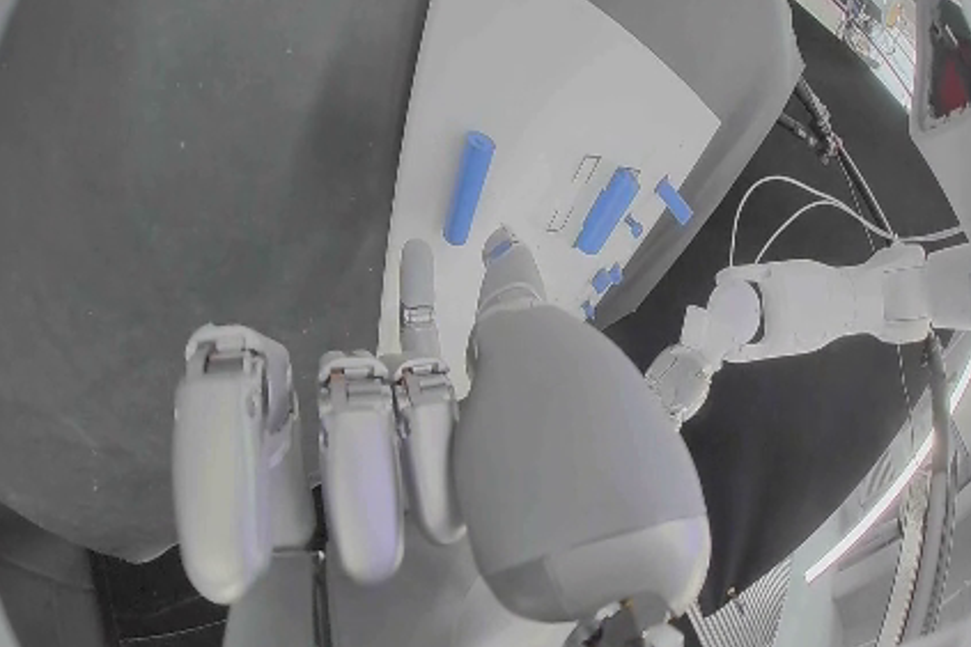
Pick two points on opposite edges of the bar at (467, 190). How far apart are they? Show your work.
Physical size ≈ 5.5 cm
Opposite edges: (454, 245), (482, 133)
Apparent size = sqrt((482 - 454)^2 + (245 - 133)^2) = 115 px
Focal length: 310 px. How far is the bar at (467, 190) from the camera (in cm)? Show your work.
Distance from the camera = focal length * physical size / apparent size = 310 * 5.5 / 115 = 14.8 cm
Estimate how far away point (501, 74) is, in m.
0.129
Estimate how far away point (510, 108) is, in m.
0.146
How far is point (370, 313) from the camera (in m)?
0.205
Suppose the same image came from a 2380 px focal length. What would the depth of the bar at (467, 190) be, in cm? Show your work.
Distance from the camera = focal length * physical size / apparent size = 2380 * 5.5 / 115 = 113.8 cm
